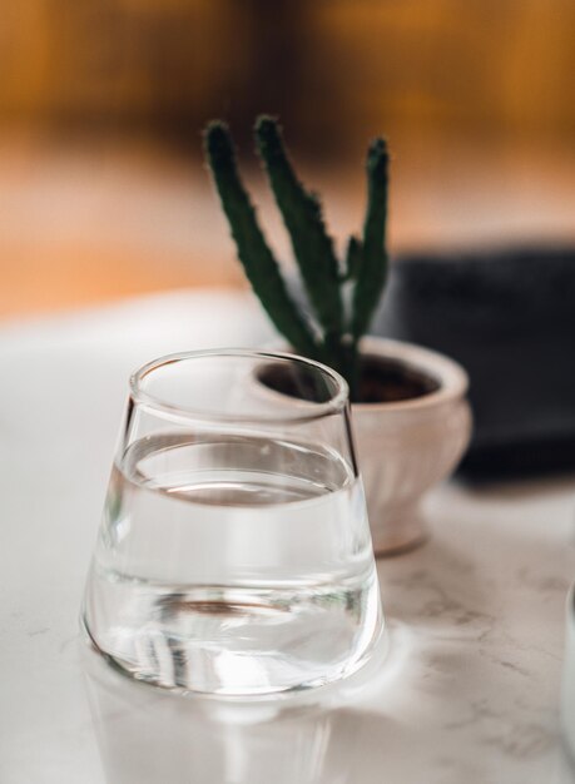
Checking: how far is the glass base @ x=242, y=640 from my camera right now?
About 51.5 cm.
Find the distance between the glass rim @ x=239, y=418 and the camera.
About 49.5 cm.
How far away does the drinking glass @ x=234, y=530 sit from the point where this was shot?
About 50.3 cm.
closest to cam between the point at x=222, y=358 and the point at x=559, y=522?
The point at x=222, y=358.
